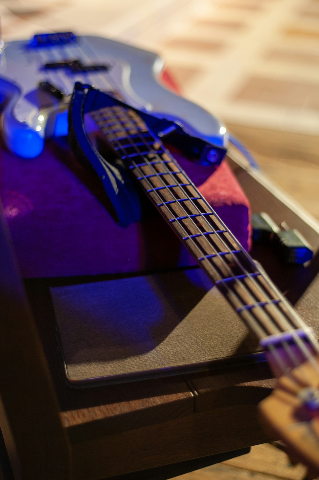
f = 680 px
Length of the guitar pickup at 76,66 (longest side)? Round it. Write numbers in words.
Twelve centimetres.

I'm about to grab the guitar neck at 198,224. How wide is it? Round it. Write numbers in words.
Five centimetres.

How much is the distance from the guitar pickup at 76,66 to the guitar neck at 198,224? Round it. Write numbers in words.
Fifty-seven centimetres.

